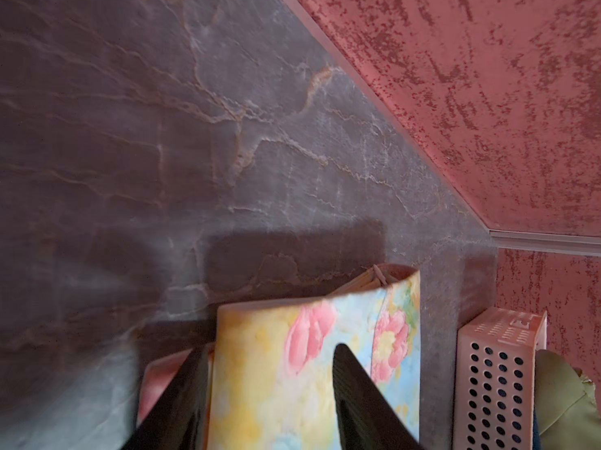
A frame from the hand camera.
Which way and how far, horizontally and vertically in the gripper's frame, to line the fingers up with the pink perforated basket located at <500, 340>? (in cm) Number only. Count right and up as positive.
(30.6, -23.0)

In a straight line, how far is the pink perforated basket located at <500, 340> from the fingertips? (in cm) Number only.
42.6

